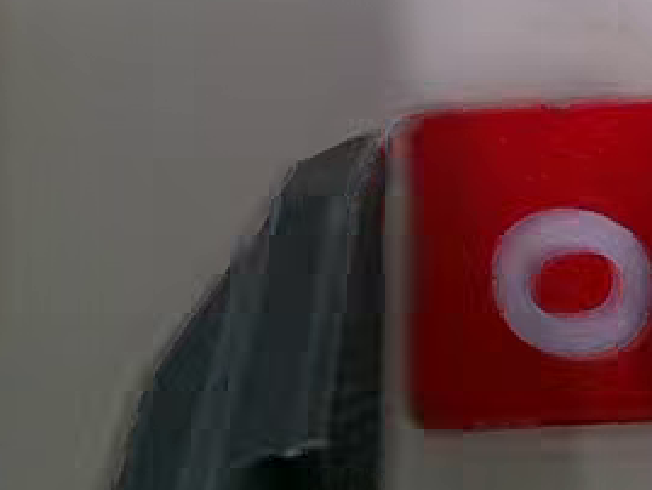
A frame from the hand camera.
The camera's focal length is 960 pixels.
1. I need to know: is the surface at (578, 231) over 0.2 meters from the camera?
no
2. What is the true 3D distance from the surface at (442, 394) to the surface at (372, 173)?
Straight line: 0.023 meters.
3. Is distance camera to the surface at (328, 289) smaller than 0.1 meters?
yes
